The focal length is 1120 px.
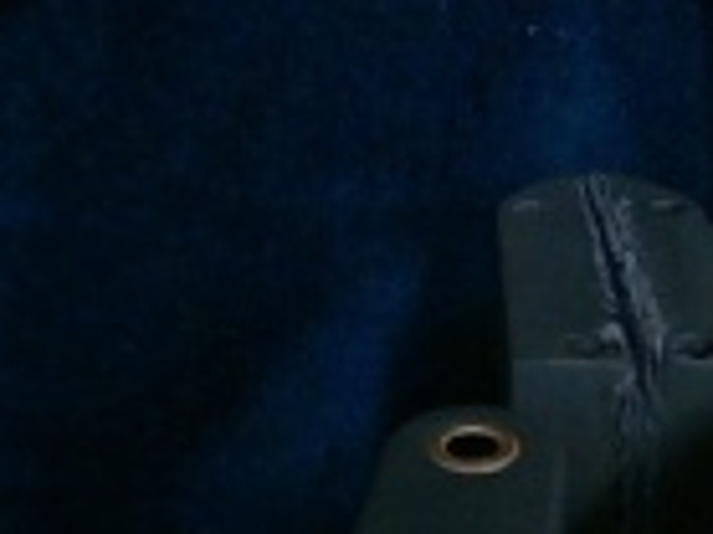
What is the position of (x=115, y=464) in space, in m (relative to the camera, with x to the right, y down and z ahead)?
(-0.019, 0.016, 0.095)

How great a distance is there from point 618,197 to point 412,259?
19 mm

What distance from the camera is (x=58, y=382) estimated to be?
9.6 cm

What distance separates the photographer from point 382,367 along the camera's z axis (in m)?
0.097

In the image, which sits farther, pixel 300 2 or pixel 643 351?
pixel 300 2

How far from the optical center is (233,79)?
102mm

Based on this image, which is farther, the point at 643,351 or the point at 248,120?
the point at 248,120

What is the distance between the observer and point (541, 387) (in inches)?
2.97

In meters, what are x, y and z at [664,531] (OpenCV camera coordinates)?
(0.021, 0.018, 0.076)

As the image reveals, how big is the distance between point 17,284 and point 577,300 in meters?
0.047

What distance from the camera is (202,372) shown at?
0.097m

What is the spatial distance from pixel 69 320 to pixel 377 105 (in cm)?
3.2

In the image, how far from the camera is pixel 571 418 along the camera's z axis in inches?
2.97

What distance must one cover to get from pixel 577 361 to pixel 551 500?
0.039ft

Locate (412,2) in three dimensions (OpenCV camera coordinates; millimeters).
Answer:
(6, -25, 105)

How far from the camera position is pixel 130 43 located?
0.335 feet

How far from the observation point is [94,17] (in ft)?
0.335

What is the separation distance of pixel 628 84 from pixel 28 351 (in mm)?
59

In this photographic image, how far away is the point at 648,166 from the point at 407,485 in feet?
0.157

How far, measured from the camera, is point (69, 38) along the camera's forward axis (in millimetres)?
101
